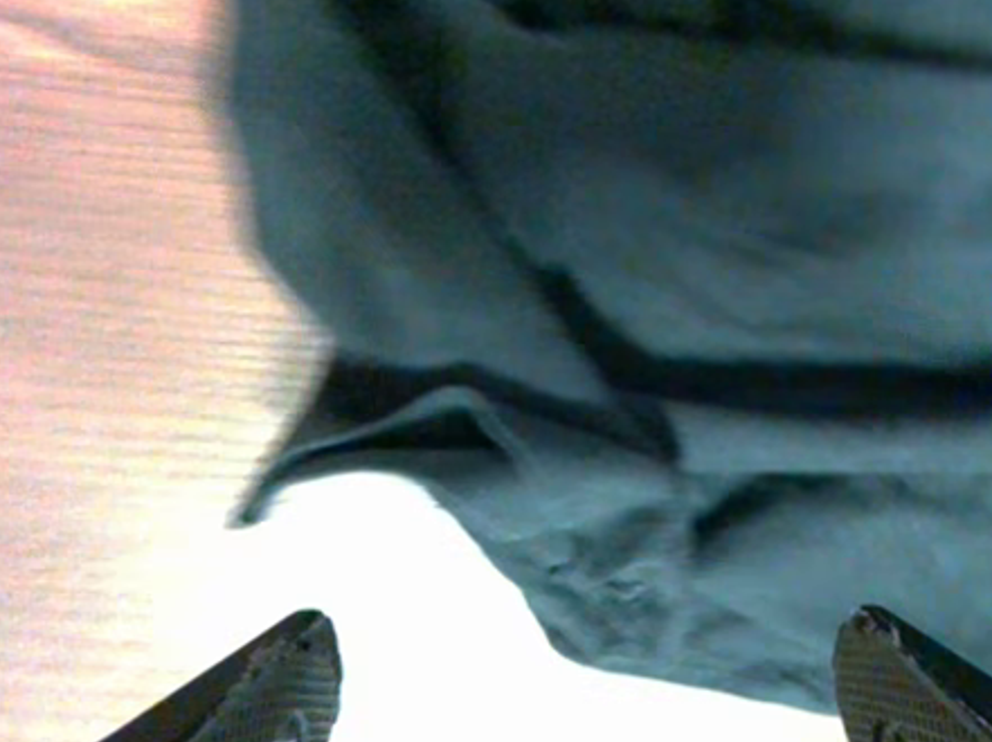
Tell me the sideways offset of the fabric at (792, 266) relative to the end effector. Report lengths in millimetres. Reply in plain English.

Measured sideways from the fingers, the position of the fabric at (792, 266) is 50 mm to the right.

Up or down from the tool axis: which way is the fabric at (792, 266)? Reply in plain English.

For pointing at the fabric at (792, 266), the required vertical shift in the end effector's frame is up.

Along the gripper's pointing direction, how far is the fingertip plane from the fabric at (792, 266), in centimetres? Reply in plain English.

Along where the gripper points, the separation between its tips and the fabric at (792, 266) is 10.2 cm.

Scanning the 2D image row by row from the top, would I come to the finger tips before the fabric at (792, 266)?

No.

